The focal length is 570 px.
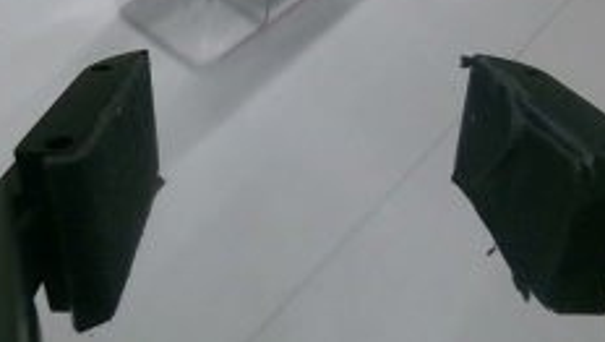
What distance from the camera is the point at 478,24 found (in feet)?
0.910

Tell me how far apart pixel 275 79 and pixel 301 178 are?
52mm

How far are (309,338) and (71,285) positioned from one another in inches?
4.48

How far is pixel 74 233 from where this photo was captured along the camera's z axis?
81 mm

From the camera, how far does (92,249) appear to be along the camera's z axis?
0.083m

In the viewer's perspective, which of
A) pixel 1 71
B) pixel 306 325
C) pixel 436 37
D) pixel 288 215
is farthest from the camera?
pixel 436 37

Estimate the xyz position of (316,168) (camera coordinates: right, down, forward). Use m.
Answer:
(0.005, -0.001, 0.223)

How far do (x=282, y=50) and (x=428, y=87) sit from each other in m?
0.067

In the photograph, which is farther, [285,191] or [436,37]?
[436,37]

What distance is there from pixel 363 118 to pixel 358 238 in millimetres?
56

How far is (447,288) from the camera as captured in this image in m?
0.200

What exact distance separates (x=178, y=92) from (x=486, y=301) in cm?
14.4

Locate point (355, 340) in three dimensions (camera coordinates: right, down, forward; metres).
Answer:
(0.017, 0.055, 0.187)

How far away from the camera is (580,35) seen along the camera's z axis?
11.04 inches

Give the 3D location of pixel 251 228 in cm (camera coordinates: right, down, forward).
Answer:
(-1.9, 2.1, 20.6)

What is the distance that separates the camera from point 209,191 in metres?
0.212

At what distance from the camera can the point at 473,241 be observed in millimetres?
210

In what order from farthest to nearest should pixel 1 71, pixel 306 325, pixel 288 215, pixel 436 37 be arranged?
pixel 436 37 → pixel 1 71 → pixel 288 215 → pixel 306 325

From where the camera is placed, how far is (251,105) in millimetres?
237

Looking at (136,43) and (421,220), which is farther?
(136,43)

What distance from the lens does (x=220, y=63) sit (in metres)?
0.248

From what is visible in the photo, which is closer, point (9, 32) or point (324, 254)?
point (324, 254)
